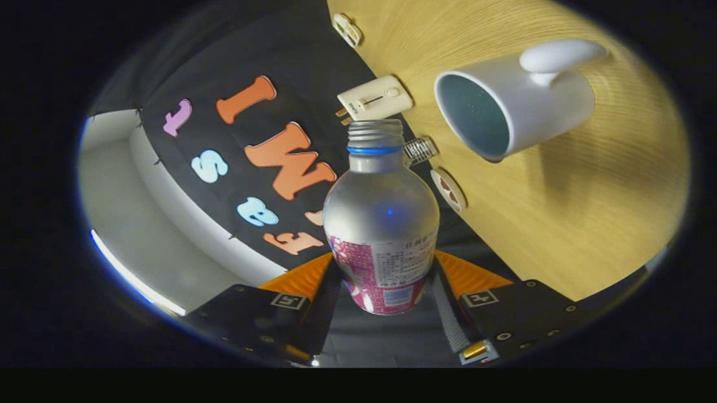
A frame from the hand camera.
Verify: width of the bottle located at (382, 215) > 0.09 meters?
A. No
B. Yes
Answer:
A
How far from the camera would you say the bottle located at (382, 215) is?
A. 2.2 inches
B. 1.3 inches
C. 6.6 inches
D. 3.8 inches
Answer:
D
